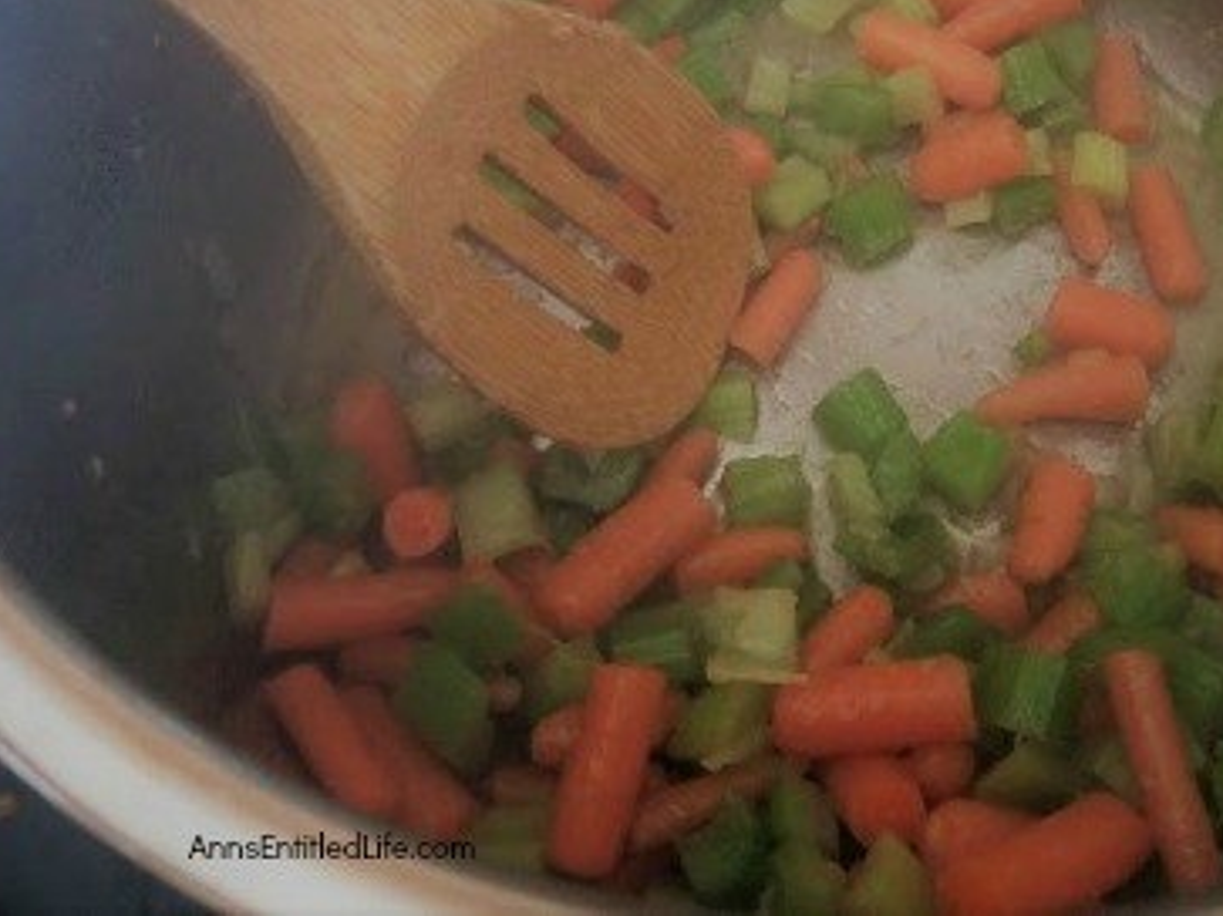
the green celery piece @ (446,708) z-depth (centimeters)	44
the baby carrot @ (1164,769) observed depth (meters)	0.42
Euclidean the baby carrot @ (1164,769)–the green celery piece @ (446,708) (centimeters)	11
